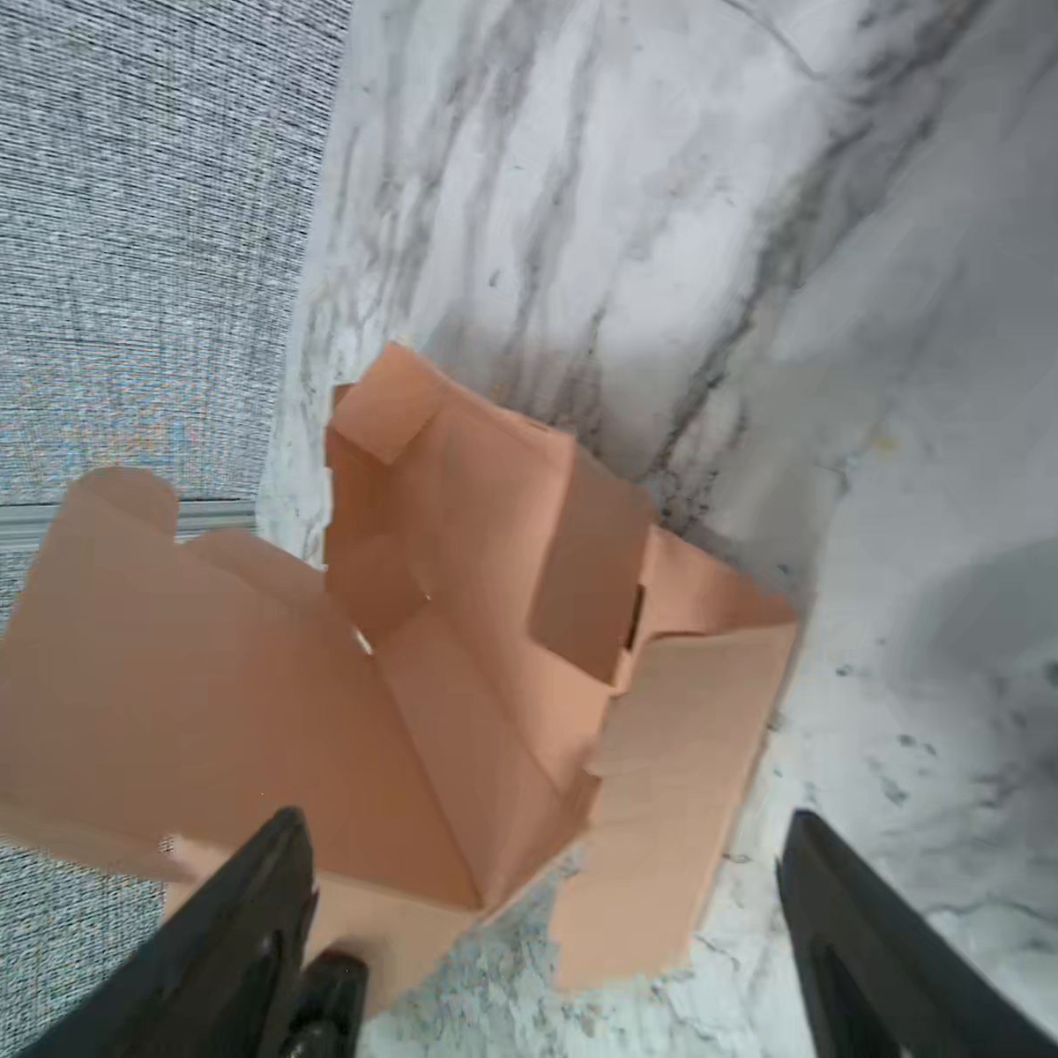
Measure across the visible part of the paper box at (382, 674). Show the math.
Physical size: about 21.1 cm
Opposite edges: (52, 524), (727, 831)
Size in pixels = sqrt((727 - 52)^2 + (831 - 524)^2) = 742 px
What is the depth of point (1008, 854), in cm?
10.5
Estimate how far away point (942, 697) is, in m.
0.113
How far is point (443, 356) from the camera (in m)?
0.293
